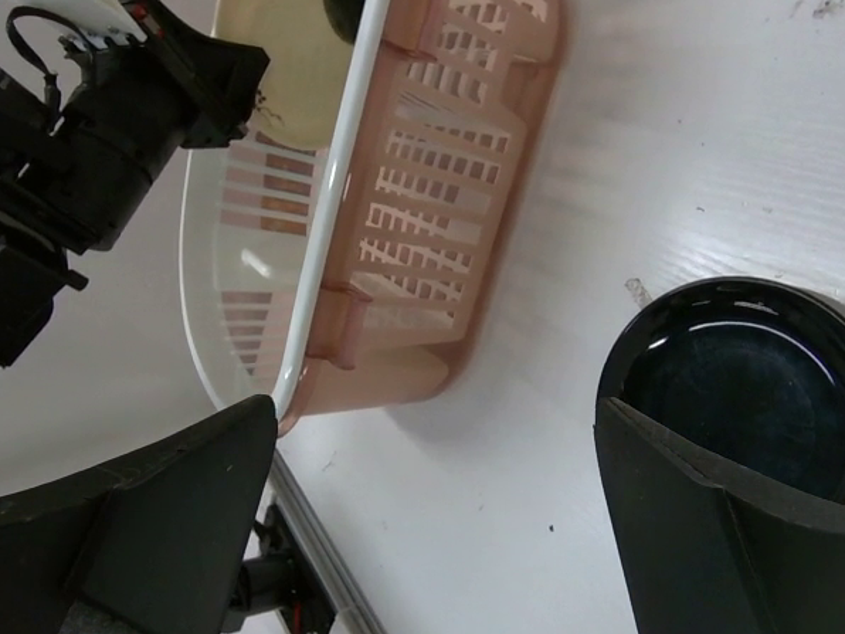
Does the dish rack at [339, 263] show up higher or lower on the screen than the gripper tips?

higher

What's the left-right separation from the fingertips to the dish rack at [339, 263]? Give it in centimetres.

6.2 left

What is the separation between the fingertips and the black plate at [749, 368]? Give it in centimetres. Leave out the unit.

20.1

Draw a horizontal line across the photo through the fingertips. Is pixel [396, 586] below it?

yes

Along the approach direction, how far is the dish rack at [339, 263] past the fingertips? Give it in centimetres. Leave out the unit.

15.8

